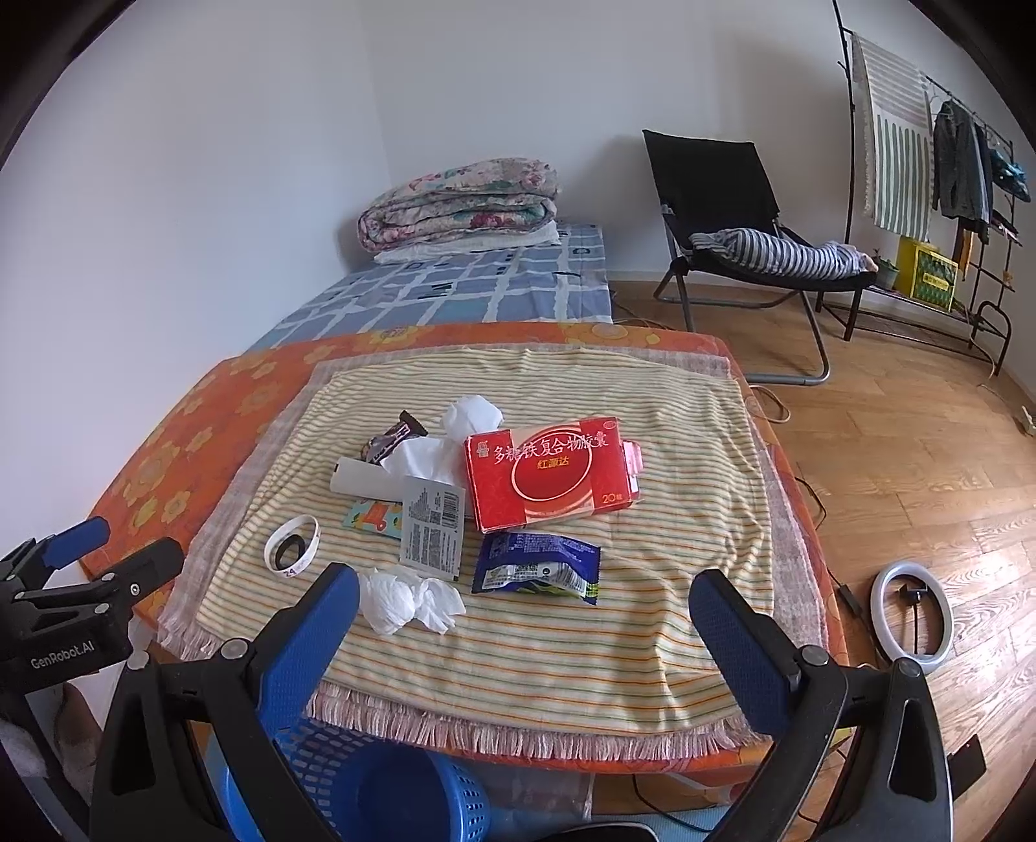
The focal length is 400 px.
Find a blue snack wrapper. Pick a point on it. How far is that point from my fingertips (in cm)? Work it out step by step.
Where the fingertips would meet: pixel (524, 561), depth ≈ 12.9 cm
Blue snack wrapper: pixel (538, 567), depth ≈ 28.7 cm
Ahead = object depth − fingertip depth = 28.7 − 12.9 = 15.8 cm
Right of the fingertips ≈ 1.2 cm
Down from the fingertips ≈ 5.0 cm
Total distance = √(ahead² + right² + down²) = √(15.8² + 1.2² + 5.0²) = 16.6 cm
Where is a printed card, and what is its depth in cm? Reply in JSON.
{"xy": [432, 535], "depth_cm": 31.4}
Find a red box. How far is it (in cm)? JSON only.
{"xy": [551, 473], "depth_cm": 32.8}
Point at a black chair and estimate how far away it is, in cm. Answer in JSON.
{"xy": [732, 214], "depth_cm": 117.6}
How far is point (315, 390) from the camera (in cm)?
57.3
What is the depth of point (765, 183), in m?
1.133
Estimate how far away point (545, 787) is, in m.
0.388
